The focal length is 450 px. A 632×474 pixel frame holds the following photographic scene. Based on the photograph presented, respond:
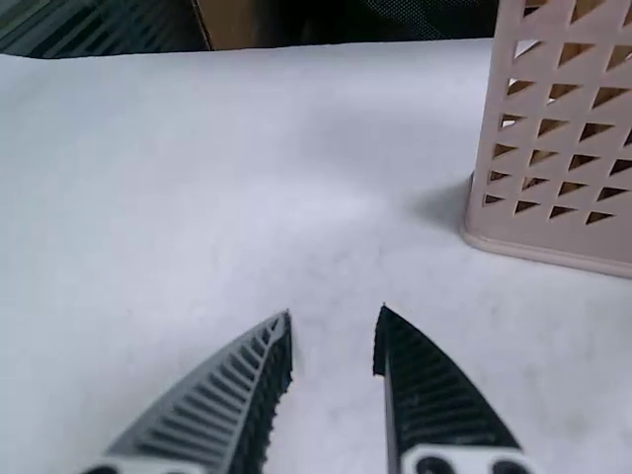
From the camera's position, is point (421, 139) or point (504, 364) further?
point (421, 139)

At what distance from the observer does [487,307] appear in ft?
0.64

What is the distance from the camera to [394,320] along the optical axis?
131 millimetres

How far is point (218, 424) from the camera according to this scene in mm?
91

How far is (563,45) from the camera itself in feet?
0.46

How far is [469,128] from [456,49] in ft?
0.31

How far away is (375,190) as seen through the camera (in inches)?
9.83

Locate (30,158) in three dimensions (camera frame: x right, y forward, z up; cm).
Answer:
(-19.2, 31.4, 5.1)

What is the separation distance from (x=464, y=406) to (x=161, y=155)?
0.839ft

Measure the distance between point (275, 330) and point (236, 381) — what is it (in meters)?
0.02

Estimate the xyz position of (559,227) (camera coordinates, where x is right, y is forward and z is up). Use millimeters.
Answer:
(107, 191, 2)

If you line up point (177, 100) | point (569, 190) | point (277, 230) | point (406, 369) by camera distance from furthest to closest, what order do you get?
point (177, 100) > point (277, 230) > point (569, 190) > point (406, 369)

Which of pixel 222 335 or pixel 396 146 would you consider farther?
pixel 396 146

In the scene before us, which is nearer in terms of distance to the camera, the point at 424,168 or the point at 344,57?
the point at 424,168

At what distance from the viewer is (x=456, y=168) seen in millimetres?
253

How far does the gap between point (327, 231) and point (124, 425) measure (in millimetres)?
127

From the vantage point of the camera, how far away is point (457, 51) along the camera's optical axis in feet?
1.09

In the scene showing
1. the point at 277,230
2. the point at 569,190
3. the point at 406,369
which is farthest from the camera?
the point at 277,230

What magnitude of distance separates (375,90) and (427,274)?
0.523 feet

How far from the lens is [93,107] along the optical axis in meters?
0.35

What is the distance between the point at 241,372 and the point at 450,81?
26.9cm

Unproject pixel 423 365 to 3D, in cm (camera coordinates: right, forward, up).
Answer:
(2.8, 10.9, -3.3)

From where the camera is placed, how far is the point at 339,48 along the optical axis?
14.22 inches
